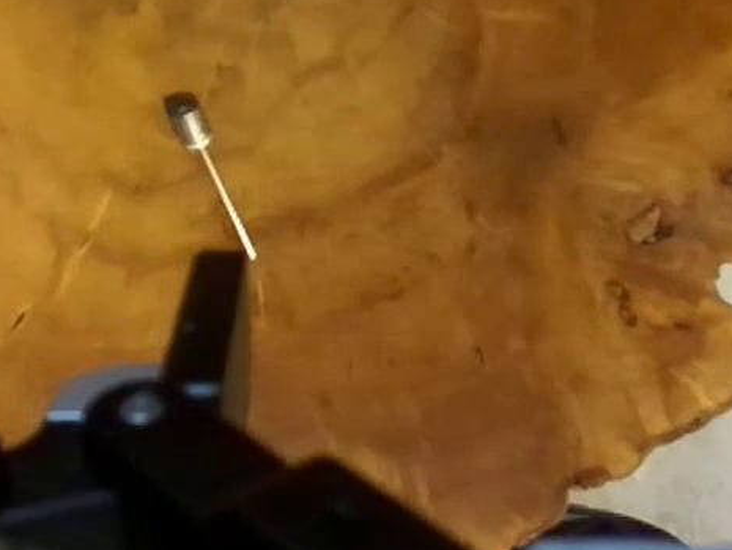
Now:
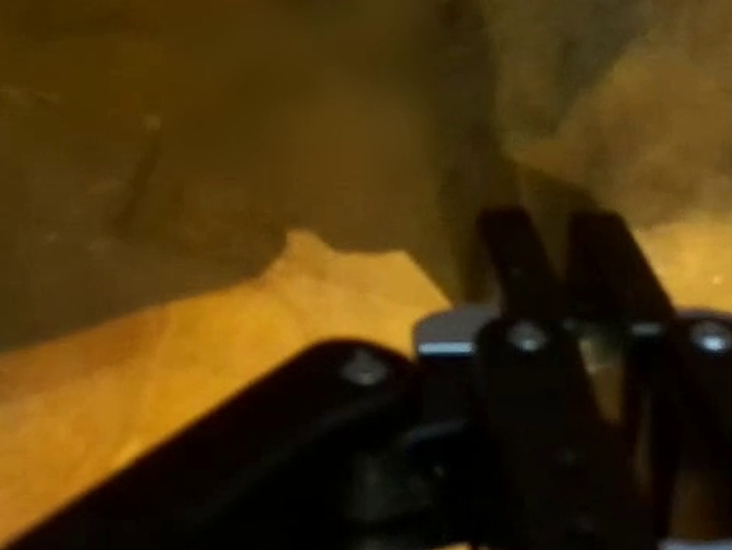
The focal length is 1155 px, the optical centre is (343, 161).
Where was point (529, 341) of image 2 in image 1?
on the gripper
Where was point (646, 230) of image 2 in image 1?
[221, 68]
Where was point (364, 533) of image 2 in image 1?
on the gripper
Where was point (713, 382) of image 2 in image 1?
on the gripper
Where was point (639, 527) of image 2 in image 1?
on the gripper
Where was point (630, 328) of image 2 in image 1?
on the gripper
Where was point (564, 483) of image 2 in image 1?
on the gripper
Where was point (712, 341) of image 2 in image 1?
on the gripper
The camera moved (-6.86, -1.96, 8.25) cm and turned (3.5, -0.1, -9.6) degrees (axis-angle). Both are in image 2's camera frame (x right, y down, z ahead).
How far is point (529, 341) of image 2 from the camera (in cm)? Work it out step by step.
In image 1: it moves with the camera, so can't triangulate
Estimated depth ~ 12.6 cm
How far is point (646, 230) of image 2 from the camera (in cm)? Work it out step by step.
In image 1: (221, 68)
Lens distortion: small
Without the rotation = (221, 68) rotated by (-3.5, 0.1, 9.6) degrees = (235, 120)
Shift in x = 235 - 646 = -411 px
Pixels from centre = 235 - 343 = -108 px
Depth = (focal length * move right - pixels from centre * move ahead) / shift = (1155 * (-6.86) - (-108) * 8.25) / (-411) = (-7923.3 - (-891)) / (-411) = -7032.3 / (-411) = 17.1 cm
